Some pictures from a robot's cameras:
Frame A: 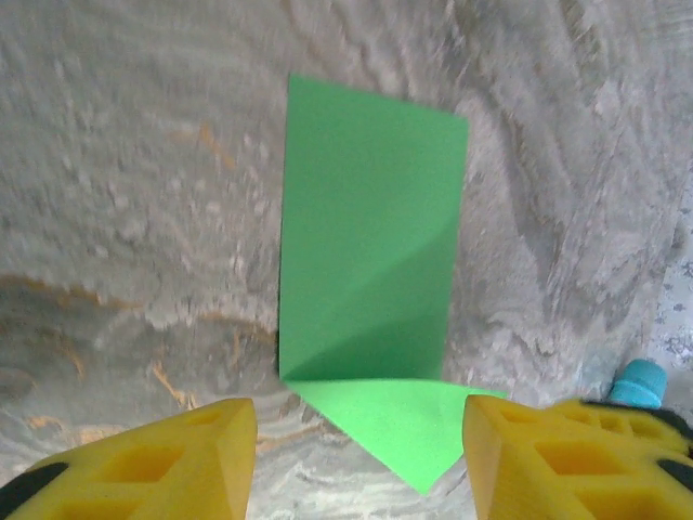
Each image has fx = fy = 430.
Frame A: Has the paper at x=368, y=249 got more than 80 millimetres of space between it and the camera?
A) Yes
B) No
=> A
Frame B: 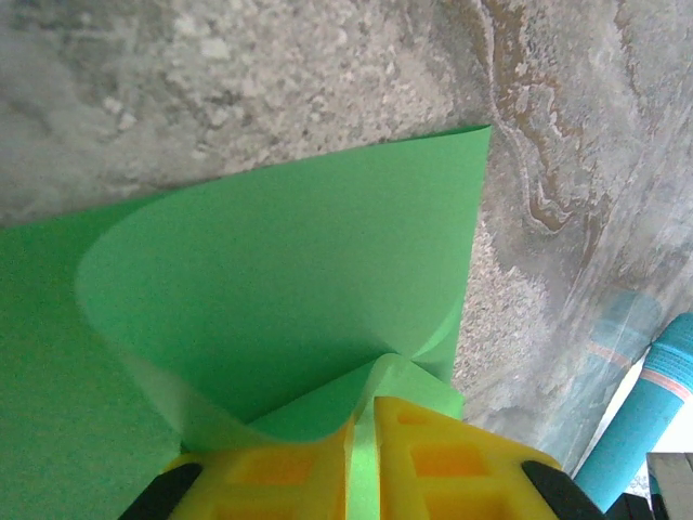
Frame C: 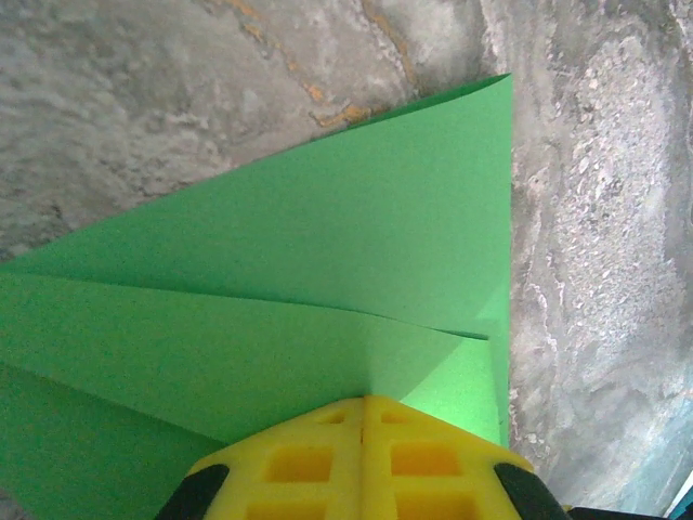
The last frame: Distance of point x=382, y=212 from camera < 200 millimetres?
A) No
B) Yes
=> B
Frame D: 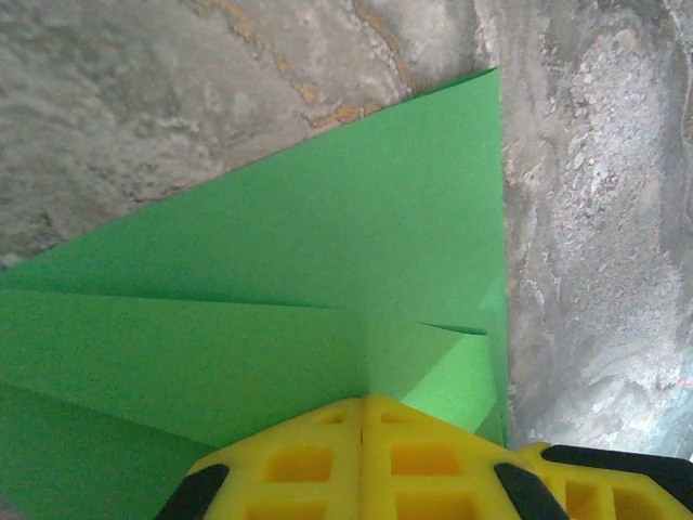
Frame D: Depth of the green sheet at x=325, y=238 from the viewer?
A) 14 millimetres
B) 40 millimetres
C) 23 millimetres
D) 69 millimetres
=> D
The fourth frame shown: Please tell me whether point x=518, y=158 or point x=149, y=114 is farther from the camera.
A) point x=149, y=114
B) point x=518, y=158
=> B
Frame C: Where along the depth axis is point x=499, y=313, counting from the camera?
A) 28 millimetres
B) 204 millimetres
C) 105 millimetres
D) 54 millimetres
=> C
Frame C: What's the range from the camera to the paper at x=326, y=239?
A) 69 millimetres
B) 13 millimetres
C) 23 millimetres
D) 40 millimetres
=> A
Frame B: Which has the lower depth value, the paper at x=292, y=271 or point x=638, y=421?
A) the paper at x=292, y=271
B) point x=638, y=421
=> A
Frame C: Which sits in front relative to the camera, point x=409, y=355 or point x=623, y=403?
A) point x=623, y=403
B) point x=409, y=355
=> B
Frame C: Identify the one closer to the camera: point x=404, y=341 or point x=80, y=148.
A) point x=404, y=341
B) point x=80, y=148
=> B
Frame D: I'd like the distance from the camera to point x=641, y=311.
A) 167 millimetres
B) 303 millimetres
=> A
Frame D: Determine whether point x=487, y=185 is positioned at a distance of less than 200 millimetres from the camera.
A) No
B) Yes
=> B
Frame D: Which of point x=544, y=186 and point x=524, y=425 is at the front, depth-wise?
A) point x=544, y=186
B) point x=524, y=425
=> A
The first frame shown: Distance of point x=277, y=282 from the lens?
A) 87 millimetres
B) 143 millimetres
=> B
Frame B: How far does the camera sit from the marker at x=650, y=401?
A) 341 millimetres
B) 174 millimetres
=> A
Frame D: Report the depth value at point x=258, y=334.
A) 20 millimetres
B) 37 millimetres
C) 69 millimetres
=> C
